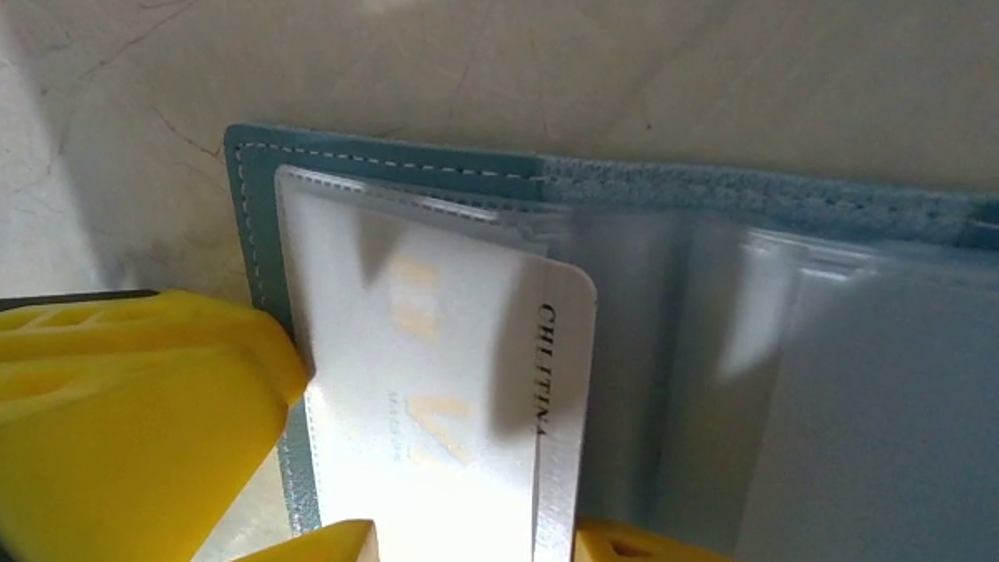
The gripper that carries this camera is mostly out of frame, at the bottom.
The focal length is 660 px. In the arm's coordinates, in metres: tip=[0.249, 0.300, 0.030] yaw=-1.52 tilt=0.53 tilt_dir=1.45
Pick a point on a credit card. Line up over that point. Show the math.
Credit card: pixel (451, 389)
Where the gripper would land: (486, 531)
Gap right in the picture ≈ -0.006 m
Gap up in the picture ≈ 0.023 m
Picture right, in the arm's axes = (cos(yaw), sin(yaw)) = (cos(-1.52), sin(-1.52)) = (0.051, -0.999)
Picture up, in the arm's axes = (-sin(yaw), cos(yaw)) = (0.999, 0.051)
Move = gap right × picture right + gap up × picture up = -0.006 × (0.051, -0.999) + 0.023 × (0.999, 0.051) = (0.023, 0.007) m
Target = tip + move = (0.249, 0.300) + (0.023, 0.007) = (0.272, 0.307) m
Distance to move = √(0.023² + 0.007²) = 0.024 m
Lined up before moving (within 0.02 m)? 0.024 ≥ 0.02, so no
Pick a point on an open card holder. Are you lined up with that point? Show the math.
Open card holder: pixel (407, 155)
Where the gripper would land: (486, 531)
Gap right in the picture ≈ -0.015 m
Gap up in the picture ≈ 0.054 m
Picture right, in the arm's axes = (cos(yaw), sin(yaw)) = (cos(-1.52), sin(-1.52)) = (0.051, -0.999)
Picture up, in the arm's axes = (-sin(yaw), cos(yaw)) = (0.999, 0.051)
Move = gap right × picture right + gap up × picture up = -0.015 × (0.051, -0.999) + 0.054 × (0.999, 0.051) = (0.053, 0.018) m
Target = tip + move = (0.249, 0.300) + (0.053, 0.018) = (0.302, 0.318) m
Distance to move = √(0.053² + 0.018²) = 0.056 m
Lined up (within 0.02 m)? 0.056 ≥ 0.02, so no
